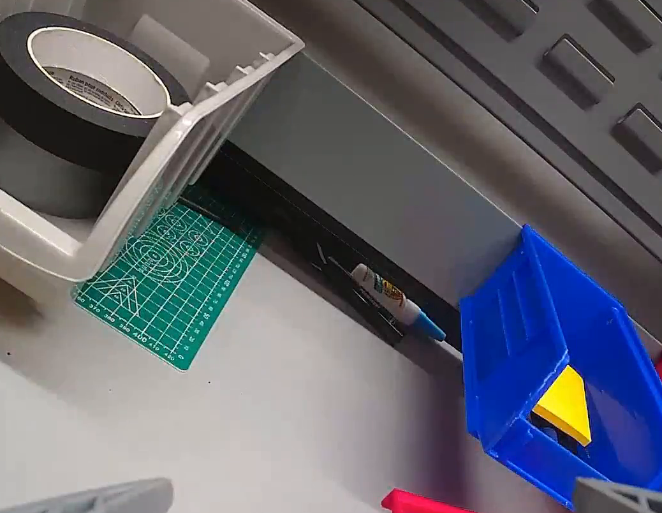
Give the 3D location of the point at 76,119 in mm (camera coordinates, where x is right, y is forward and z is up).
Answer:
(-120, 295, 66)

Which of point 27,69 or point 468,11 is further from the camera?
point 468,11

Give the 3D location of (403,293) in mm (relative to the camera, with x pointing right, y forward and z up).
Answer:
(68, 577, -33)

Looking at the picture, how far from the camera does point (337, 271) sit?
1.826 feet

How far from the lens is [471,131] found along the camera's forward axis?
46.0cm

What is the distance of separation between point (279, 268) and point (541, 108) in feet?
0.79

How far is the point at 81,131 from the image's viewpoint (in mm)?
299

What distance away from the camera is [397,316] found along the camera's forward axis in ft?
1.84

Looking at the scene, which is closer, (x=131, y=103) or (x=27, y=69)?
(x=27, y=69)

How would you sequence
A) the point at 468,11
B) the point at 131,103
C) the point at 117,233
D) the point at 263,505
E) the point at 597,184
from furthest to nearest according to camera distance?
the point at 597,184 → the point at 468,11 → the point at 131,103 → the point at 263,505 → the point at 117,233

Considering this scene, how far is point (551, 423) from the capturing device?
360mm

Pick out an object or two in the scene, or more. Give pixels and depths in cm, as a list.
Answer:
- green cutting mat (175, 270): 43.0 cm
- tilted grey bin (33, 102): 29.1 cm

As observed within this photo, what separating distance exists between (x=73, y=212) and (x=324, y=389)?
0.660 ft

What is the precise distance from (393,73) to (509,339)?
0.21 m

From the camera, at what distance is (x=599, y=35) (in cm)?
41.4

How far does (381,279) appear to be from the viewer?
0.58 meters

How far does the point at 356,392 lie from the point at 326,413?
0.150 feet

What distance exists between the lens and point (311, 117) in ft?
1.42
